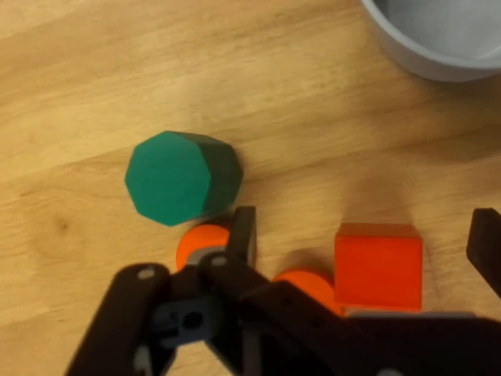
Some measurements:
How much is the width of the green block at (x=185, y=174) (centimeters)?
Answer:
5.0 cm
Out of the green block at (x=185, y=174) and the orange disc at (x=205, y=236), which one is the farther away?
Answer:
The orange disc
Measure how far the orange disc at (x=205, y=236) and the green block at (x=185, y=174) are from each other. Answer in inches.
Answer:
1.6 in
